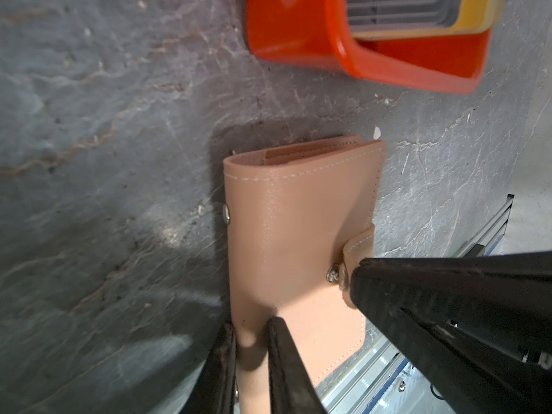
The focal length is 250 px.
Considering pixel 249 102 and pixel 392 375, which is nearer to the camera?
pixel 249 102

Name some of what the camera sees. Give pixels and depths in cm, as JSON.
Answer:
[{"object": "card holder", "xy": [298, 223], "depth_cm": 8.3}]

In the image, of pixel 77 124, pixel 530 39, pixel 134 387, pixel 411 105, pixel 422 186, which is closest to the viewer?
pixel 77 124

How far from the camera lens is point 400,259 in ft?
0.304

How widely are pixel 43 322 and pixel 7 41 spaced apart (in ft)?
0.195

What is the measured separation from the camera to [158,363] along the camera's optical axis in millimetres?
82

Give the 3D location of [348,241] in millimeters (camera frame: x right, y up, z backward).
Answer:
(30, -13, -107)

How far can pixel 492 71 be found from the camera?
256 mm

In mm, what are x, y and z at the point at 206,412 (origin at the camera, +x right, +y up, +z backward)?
(-17, -47, -61)

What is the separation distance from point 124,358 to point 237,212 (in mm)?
55

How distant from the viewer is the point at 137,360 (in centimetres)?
7.6

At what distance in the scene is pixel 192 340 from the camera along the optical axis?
0.089 meters

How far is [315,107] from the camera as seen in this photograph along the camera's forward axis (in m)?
0.104

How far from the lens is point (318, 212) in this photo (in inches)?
3.48

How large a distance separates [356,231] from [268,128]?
55 millimetres

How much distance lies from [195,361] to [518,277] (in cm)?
10.4

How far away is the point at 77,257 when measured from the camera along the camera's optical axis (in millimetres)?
59

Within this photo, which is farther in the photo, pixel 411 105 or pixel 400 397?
pixel 400 397
